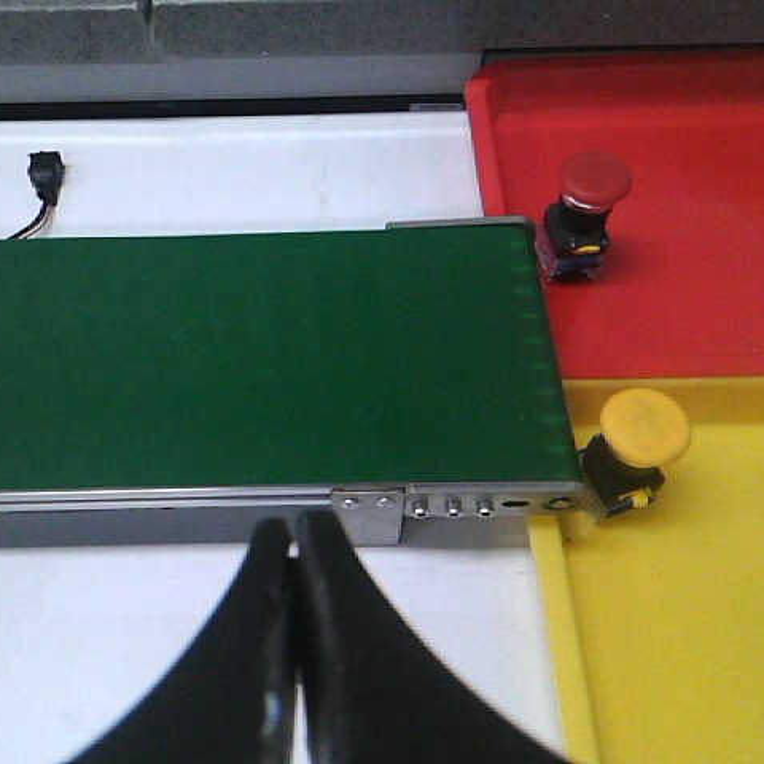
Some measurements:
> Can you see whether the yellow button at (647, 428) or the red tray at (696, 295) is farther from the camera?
The red tray.
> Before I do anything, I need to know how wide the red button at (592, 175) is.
About 3.6 centimeters.
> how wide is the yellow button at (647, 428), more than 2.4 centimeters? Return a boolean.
True
